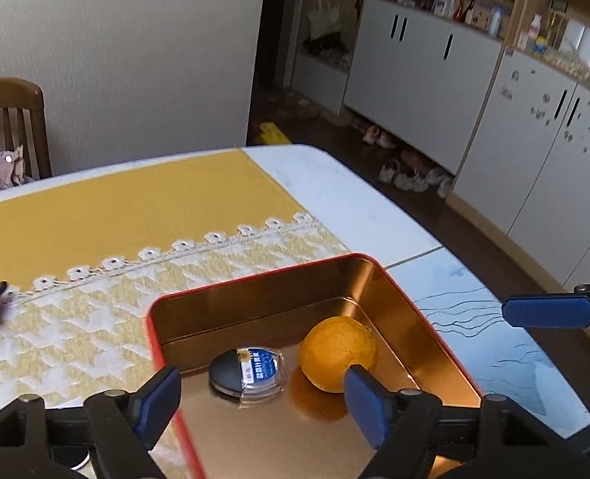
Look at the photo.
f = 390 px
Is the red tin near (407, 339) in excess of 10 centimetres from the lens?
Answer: yes
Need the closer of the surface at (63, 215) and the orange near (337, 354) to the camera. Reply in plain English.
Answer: When the surface at (63, 215) and the orange near (337, 354) are compared by distance to the camera, the closer is the orange near (337, 354).
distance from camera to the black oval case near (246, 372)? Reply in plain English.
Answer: The distance between the lens and the black oval case near (246, 372) is 10.0 inches.
